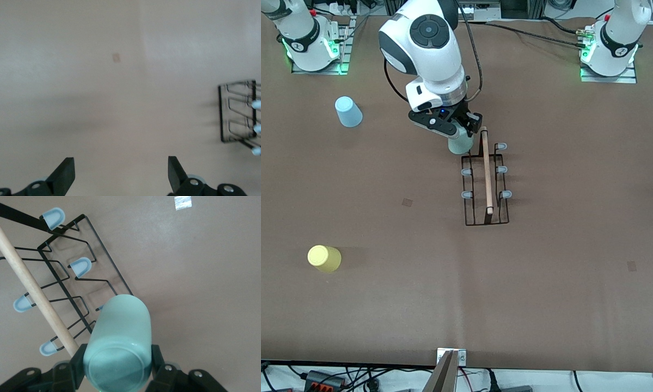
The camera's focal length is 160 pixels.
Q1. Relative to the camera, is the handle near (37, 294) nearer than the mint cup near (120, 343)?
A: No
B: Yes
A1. A

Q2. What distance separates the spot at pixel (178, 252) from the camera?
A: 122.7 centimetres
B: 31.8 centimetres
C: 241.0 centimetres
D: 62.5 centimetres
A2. B

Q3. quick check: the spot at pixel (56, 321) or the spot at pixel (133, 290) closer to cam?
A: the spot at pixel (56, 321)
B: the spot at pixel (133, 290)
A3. A

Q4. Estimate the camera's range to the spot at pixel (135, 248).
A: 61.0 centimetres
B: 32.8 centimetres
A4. B

